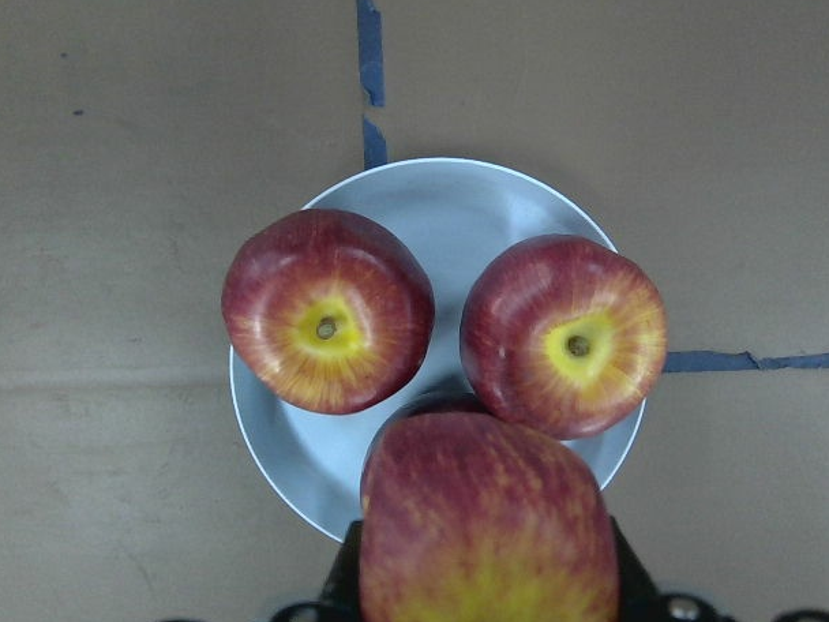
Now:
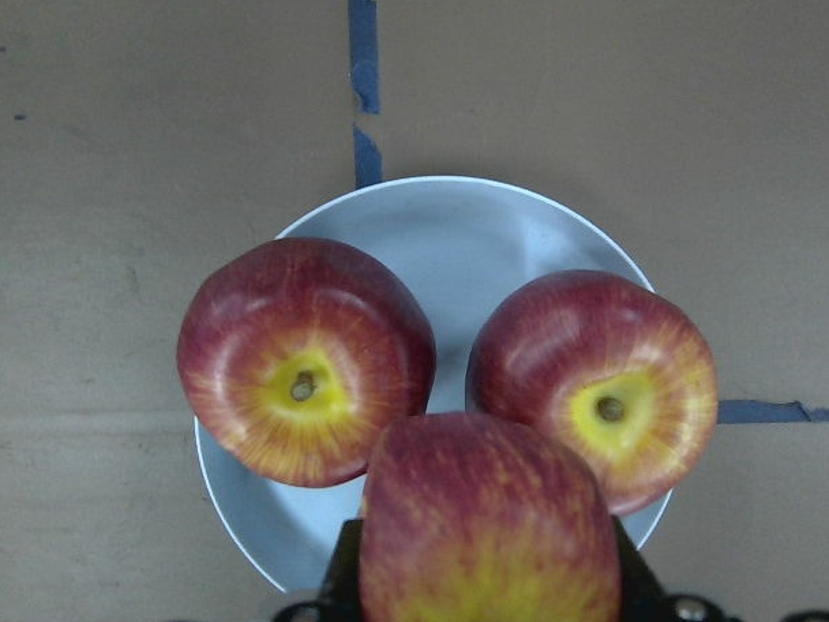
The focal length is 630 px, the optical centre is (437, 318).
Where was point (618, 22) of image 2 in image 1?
[586, 27]
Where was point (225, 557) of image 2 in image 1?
[253, 494]
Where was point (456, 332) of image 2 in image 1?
[452, 292]
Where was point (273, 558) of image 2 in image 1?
[296, 490]
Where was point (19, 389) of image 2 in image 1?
[75, 348]
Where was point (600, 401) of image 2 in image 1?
[570, 339]
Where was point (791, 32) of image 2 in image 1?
[733, 33]
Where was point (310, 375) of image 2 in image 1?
[331, 320]
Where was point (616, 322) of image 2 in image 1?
[581, 272]
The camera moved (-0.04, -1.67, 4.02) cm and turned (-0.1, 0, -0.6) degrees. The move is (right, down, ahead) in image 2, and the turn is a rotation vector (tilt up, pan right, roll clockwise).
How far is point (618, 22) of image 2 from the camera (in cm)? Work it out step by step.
In image 1: (586, 27)
Lens distortion: small
Without the rotation = (586, 27) rotated by (0.1, 0, 0.6) degrees = (589, 27)
Shift in x = 589 - 618 = -29 px
Pixels from centre = 589 - 437 = 152 px
Depth = (focal length × move right - pixels from centre × move ahead) / shift = (630 × (-0.04) - 152 × 4.02) / (-29) = (-25.2 - 611.04) / (-29) = -636.24 / (-29) = 21.9 cm
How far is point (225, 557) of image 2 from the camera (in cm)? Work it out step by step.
In image 1: (253, 494)
Lens distortion: small
Without the rotation = (253, 494) rotated by (0.1, 0, 0.6) degrees = (251, 491)
Shift in y = 491 - 557 = -66 px
Pixels from centre = 491 - 318 = 173 px
Depth = (focal length × move down - pixels from centre × move ahead) / shift = (630 × (-1.67) - 173 × 4.02) / (-66) = (-1052.1 - 695.46) / (-66) = -1747.56 / (-66) = 26.5 cm
